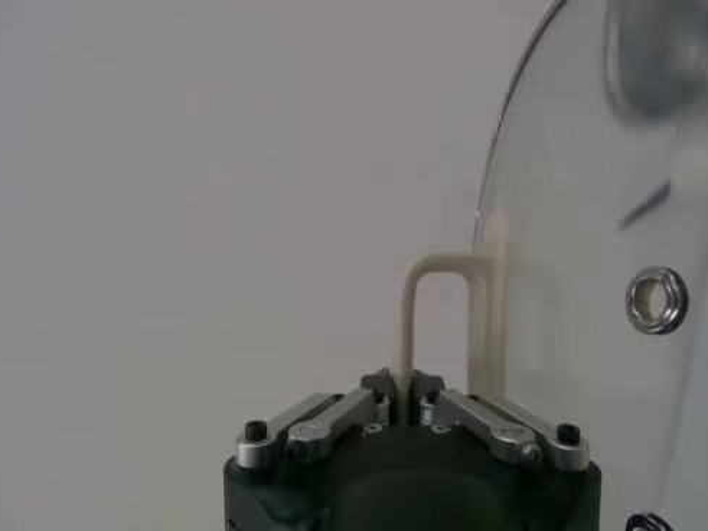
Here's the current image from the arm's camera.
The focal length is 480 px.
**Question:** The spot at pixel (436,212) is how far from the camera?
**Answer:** 53.5 cm

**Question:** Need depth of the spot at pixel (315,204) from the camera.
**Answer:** 54.5 cm

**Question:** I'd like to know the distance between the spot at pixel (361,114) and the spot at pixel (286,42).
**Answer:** 12.0 cm

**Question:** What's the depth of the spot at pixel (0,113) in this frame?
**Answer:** 59.9 cm

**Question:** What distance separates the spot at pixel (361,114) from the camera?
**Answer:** 54.1 cm

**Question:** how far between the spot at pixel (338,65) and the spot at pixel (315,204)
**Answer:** 16.0 cm

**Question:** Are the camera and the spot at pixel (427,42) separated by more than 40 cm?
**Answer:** yes

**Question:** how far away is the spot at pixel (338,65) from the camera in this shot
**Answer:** 54.3 cm

